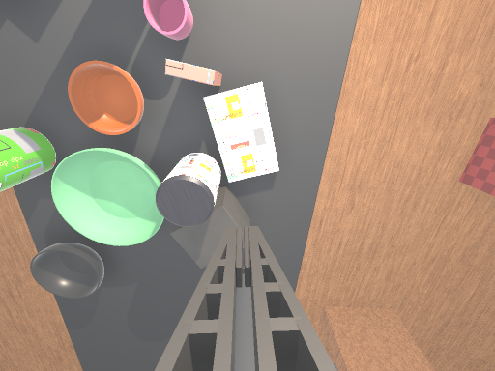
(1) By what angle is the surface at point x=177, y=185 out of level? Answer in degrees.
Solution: 1 degree.
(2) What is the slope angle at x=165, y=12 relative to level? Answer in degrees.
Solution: 1 degree.
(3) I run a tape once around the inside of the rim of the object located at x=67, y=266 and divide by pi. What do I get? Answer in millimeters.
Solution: 113 mm.
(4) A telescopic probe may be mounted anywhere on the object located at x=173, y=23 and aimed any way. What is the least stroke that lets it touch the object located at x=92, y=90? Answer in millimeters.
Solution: 67 mm.
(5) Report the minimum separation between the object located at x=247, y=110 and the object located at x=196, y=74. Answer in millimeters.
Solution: 9 mm.
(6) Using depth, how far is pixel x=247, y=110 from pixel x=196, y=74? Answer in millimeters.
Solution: 102 mm.
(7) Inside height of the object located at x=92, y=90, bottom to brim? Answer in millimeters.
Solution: 31 mm.
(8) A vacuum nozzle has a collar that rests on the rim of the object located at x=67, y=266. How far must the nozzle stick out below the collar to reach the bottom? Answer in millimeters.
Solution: 40 mm.
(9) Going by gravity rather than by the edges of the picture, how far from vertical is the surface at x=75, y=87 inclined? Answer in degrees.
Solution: 9 degrees.
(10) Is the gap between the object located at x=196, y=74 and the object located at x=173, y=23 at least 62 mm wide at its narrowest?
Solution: No.
